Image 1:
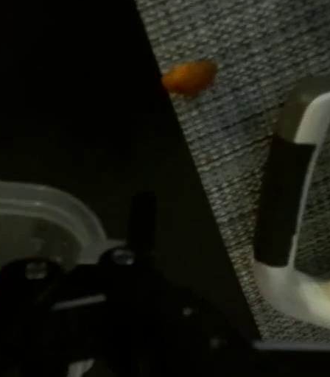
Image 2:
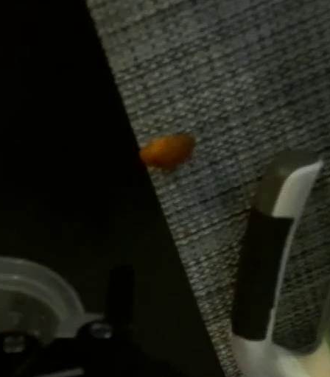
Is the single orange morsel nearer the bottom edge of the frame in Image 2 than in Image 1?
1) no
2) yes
2) yes

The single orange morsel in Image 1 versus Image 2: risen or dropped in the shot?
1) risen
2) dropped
1) risen

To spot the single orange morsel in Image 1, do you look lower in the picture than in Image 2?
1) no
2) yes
1) no

